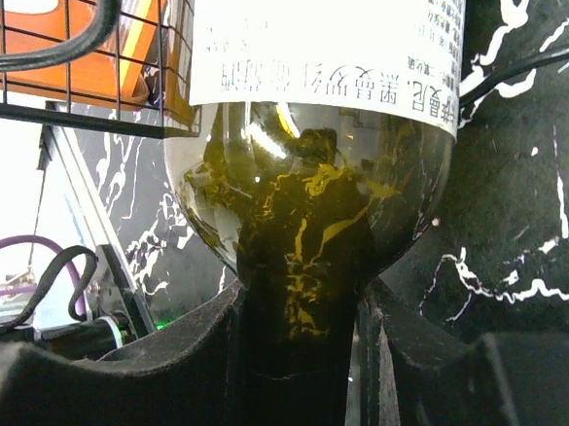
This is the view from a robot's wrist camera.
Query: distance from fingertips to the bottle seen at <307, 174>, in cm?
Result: Around 7.0cm.
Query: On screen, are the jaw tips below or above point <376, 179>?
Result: Below.
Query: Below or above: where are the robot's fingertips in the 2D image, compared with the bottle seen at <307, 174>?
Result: Below.
